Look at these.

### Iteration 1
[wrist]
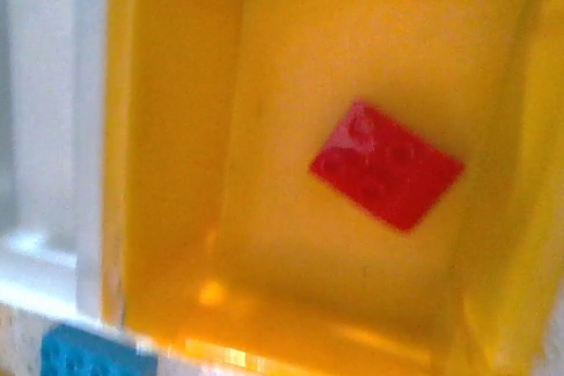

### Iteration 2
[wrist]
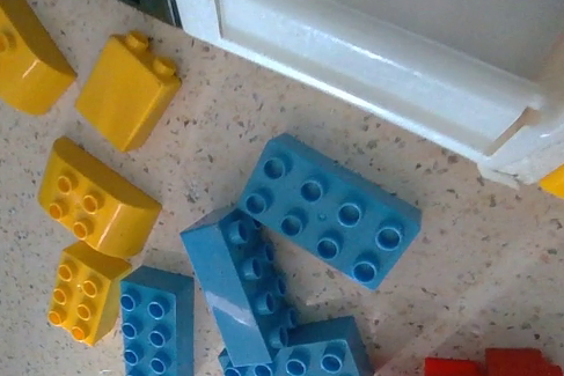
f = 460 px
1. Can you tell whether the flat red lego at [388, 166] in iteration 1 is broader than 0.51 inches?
yes
